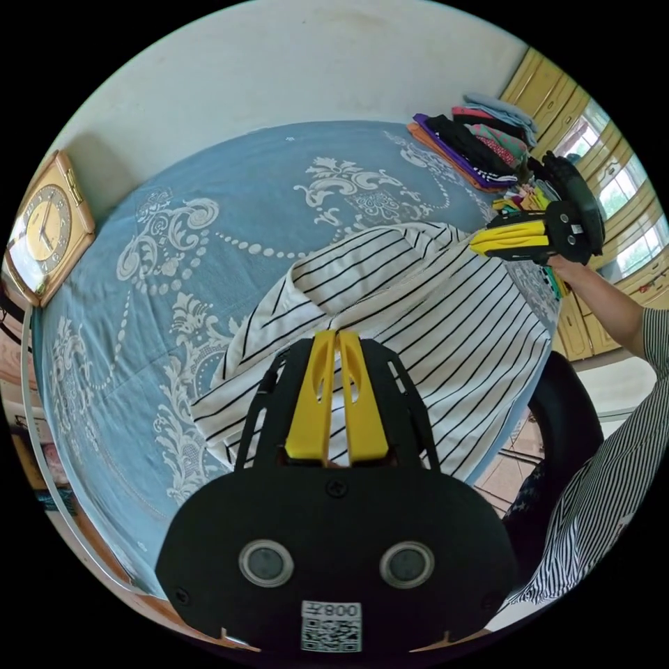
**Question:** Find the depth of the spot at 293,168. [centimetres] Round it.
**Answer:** The spot at 293,168 sits about 42 centimetres away.

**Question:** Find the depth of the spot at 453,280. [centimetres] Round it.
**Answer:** The spot at 453,280 sits about 39 centimetres away.

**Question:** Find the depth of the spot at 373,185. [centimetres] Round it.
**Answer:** The spot at 373,185 sits about 45 centimetres away.

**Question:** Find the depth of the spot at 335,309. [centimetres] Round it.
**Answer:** The spot at 335,309 sits about 33 centimetres away.

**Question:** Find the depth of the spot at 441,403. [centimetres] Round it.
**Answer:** The spot at 441,403 sits about 32 centimetres away.

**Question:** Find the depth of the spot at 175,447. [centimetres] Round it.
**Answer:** The spot at 175,447 sits about 24 centimetres away.

